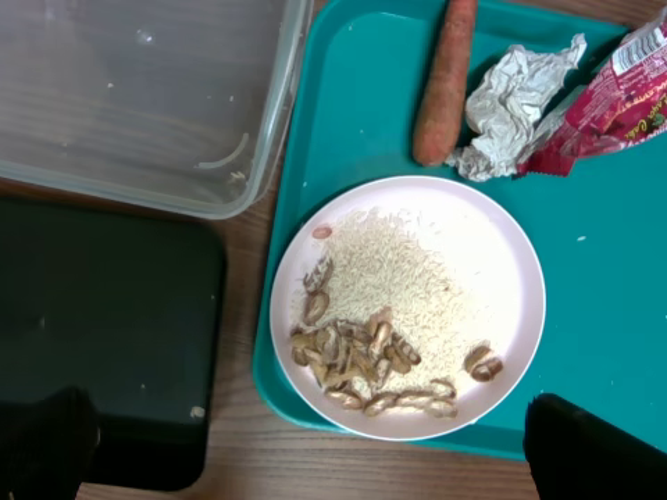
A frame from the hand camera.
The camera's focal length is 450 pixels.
Depth ordering question: pixel (81, 465) in front of pixel (306, 121) relative to the camera? Yes or no?
Yes.

Work out whether pixel (224, 182) or pixel (474, 422) is the more distant one.
Pixel (474, 422).

the depth at pixel (43, 210)? Round it. Don't use digits.
Thirty centimetres.

